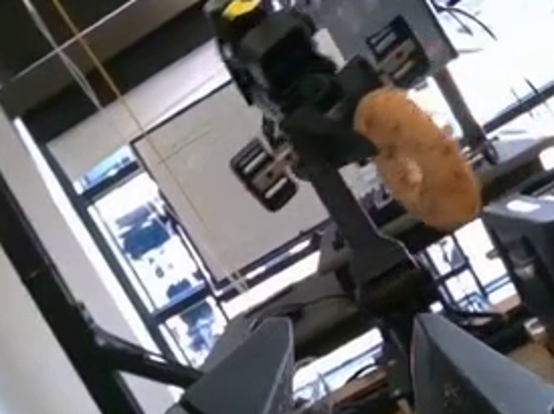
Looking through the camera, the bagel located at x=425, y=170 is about 16.2 in away.
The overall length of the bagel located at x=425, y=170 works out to 4.4 in.
